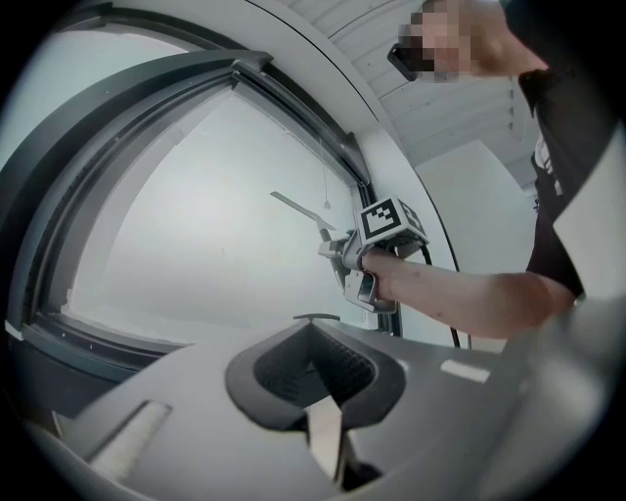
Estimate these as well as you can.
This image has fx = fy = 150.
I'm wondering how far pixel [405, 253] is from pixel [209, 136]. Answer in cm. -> 48.5 cm
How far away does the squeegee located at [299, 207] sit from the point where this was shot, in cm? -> 41.0 cm
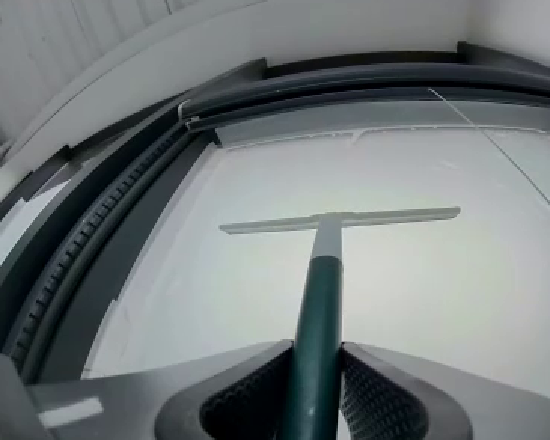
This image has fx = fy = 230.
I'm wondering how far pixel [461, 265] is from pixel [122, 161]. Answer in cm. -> 43.5 cm
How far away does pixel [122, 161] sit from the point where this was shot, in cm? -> 31.5 cm
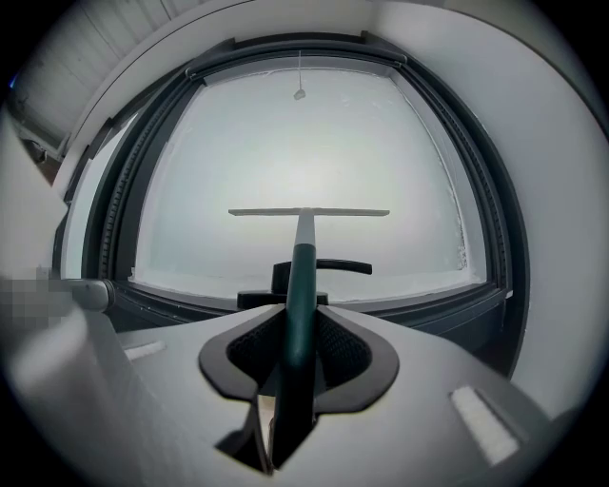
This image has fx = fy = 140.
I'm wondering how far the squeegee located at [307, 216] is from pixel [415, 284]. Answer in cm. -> 21.4 cm
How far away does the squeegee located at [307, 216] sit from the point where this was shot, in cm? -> 15.3 cm
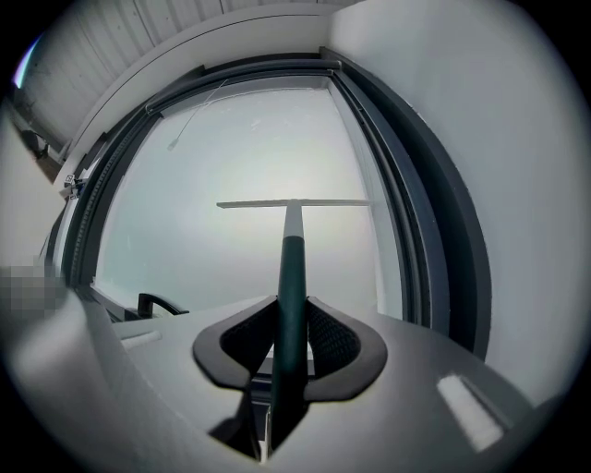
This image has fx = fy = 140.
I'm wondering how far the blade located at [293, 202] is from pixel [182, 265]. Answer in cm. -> 21.3 cm
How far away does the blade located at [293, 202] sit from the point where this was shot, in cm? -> 14.9 cm
